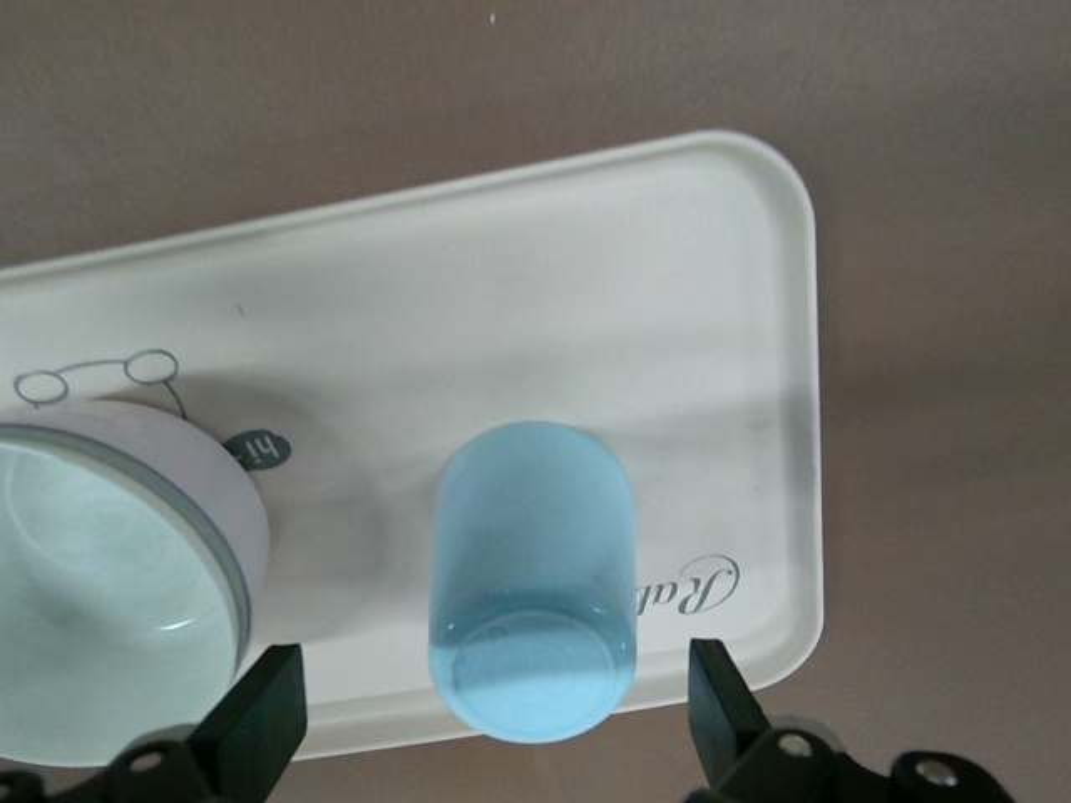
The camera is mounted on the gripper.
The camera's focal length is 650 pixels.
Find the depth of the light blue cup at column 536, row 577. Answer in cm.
Along the camera's viewing axis, the light blue cup at column 536, row 577 is 16.6 centimeters out.

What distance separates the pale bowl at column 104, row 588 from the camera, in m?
In this image, the depth of the pale bowl at column 104, row 588 is roughly 0.238 meters.

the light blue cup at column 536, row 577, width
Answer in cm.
The estimated width of the light blue cup at column 536, row 577 is 5.9 centimeters.

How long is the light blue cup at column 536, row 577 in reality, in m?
From one end to the other, the light blue cup at column 536, row 577 is roughly 0.102 meters.

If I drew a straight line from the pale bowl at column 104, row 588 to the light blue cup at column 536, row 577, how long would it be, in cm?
The pale bowl at column 104, row 588 and the light blue cup at column 536, row 577 are 17.8 centimeters apart.

